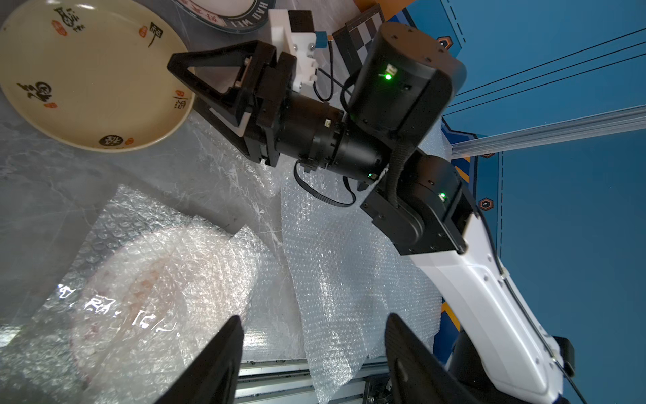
How far is it from the fingertips to the bubble wrap sheet at [160, 278]? Answer: 240 mm
Determine whether the cream plate at [86, 79] is within 200 mm of the end-effector fingertips. Answer: No
